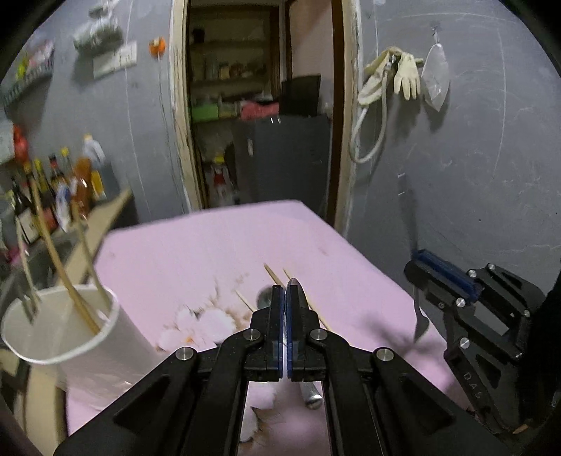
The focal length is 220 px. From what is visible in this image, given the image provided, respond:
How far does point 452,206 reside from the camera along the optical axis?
1.941 feet

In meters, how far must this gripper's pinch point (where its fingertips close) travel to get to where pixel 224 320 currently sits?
0.145

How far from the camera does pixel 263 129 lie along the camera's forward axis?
1.056 m

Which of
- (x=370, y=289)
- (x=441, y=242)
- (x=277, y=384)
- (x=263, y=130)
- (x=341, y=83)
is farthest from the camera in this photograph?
(x=263, y=130)

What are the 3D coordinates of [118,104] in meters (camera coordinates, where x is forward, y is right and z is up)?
(0.463, -0.551, 0.445)

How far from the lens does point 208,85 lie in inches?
58.53

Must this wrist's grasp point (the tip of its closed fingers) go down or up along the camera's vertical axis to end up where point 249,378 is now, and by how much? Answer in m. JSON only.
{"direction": "down", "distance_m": 0.017}

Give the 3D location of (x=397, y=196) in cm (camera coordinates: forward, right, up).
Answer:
(85.5, 51.6, 17.7)

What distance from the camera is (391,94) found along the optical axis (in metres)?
0.683

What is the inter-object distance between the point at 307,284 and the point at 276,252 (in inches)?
3.32

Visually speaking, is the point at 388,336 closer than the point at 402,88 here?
Yes

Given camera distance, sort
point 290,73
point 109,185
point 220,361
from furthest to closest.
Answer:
point 290,73 > point 109,185 > point 220,361

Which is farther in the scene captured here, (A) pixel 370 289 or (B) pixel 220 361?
(A) pixel 370 289

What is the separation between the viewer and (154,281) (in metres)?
0.284

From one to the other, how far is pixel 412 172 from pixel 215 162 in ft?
5.271

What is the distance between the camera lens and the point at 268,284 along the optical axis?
292mm

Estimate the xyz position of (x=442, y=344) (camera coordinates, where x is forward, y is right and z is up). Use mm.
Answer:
(185, 198, -134)

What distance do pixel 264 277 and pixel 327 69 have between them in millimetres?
1300

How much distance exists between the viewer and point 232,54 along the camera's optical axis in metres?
1.413

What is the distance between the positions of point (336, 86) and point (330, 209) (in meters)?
0.669

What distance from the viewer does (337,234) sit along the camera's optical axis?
0.391 meters

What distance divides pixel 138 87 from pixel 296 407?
2.879 feet

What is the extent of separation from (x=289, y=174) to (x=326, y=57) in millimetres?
817

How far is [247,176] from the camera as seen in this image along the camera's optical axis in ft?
4.491

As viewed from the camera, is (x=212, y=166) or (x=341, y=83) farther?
(x=212, y=166)

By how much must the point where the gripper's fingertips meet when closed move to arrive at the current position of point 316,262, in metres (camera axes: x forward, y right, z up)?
(0.196, 0.054, -0.005)

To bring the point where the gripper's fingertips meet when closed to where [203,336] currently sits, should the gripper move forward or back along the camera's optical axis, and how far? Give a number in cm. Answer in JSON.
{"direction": "forward", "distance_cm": 8.9}
